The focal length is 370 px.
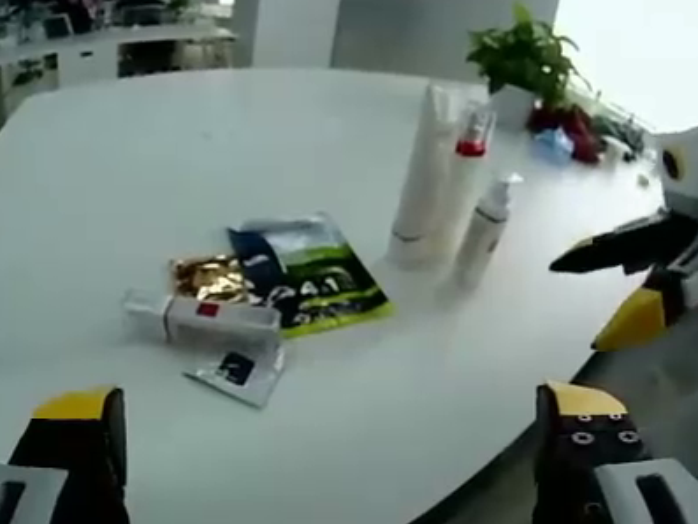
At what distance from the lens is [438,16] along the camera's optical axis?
2384 mm

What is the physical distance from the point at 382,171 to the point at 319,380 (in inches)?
14.91

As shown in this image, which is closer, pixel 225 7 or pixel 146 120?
pixel 146 120

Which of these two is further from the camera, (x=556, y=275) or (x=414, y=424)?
(x=556, y=275)

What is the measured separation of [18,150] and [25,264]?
363 millimetres

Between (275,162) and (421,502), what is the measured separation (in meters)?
0.461

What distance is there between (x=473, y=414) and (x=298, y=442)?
0.432ft

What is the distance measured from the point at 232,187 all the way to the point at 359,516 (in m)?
0.391

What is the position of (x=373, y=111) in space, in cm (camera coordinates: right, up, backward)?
(6.2, 35.0, -82.1)

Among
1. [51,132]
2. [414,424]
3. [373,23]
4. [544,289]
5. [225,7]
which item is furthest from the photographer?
[225,7]

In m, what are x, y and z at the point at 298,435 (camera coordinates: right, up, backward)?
(-0.031, -0.114, -0.223)

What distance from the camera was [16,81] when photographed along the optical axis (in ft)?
9.178

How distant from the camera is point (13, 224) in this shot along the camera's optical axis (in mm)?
304

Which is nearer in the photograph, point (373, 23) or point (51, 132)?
point (51, 132)

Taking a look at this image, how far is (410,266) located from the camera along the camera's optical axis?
1.257 feet

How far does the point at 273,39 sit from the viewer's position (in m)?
2.435

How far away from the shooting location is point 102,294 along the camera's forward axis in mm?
272

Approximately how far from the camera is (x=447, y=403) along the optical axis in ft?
0.856

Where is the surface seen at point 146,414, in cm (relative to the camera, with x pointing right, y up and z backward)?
(-13.1, -10.4, -20.6)

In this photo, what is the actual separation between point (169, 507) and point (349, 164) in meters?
0.499

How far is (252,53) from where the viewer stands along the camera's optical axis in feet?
7.969

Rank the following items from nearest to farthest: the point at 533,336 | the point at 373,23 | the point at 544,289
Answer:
the point at 533,336 → the point at 544,289 → the point at 373,23

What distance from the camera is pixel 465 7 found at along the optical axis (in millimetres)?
2192
